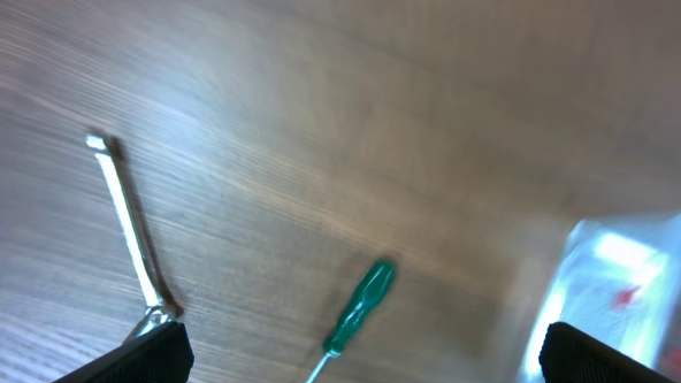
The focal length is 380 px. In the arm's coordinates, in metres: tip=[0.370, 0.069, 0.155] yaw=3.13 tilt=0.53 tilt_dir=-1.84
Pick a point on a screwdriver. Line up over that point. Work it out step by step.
Screwdriver: pixel (374, 285)
Going straight down, the gripper lands at: (332, 269)
Gap right in the image ≈ 0.028 m
Gap up in the image ≈ -0.011 m
Image right, in the arm's axes = (cos(yaw), sin(yaw)) = (cos(3.13), sin(3.13)) = (-1.000, 0.012)
Image up, in the arm's axes = (-sin(yaw), cos(yaw)) = (-0.012, -1.000)
Move = gap right × image right + gap up × image up = 0.028 × (-1.000, 0.012) + (-0.011) × (-0.012, -1.000) = (-0.028, 0.011) m
Goal = tip + move = (0.370, 0.069) + (-0.028, 0.011) = (0.342, 0.080) m
Distance to move = √((-0.028)² + 0.011²) = 0.030 m
Lined up to begin with (within 0.02 m)? 0.030 ≥ 0.02, so no
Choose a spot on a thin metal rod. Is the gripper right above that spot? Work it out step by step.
Thin metal rod: pixel (323, 361)
Going straight down, the gripper lands at: (332, 269)
Gap right in the image ≈ -0.005 m
Gap up in the image ≈ -0.064 m
Image right, in the arm's axes = (cos(yaw), sin(yaw)) = (cos(3.13), sin(3.13)) = (-1.000, 0.012)
Image up, in the arm's axes = (-sin(yaw), cos(yaw)) = (-0.012, -1.000)
Move = gap right × image right + gap up × image up = -0.005 × (-1.000, 0.012) + (-0.064) × (-0.012, -1.000) = (0.006, 0.064) m
Goal = tip + move = (0.370, 0.069) + (0.006, 0.064) = (0.376, 0.133) m
Distance to move = √(0.006² + 0.064²) = 0.064 m
Lined up (within 0.02 m)? 0.064 ≥ 0.02, so no
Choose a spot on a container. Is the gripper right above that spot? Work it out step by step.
Container: pixel (642, 285)
Going straight down, the gripper lands at: (332, 269)
Gap right in the image ≈ 0.249 m
Gap up in the image ≈ -0.015 m
Image right, in the arm's axes = (cos(yaw), sin(yaw)) = (cos(3.13), sin(3.13)) = (-1.000, 0.012)
Image up, in the arm's axes = (-sin(yaw), cos(yaw)) = (-0.012, -1.000)
Move = gap right × image right + gap up × image up = 0.249 × (-1.000, 0.012) + (-0.015) × (-0.012, -1.000) = (-0.249, 0.018) m
Goal = tip + move = (0.370, 0.069) + (-0.249, 0.018) = (0.121, 0.087) m
Distance to move = √((-0.249)² + 0.018²) = 0.250 m
Lined up (within 0.02 m)? 0.250 ≥ 0.02, so no
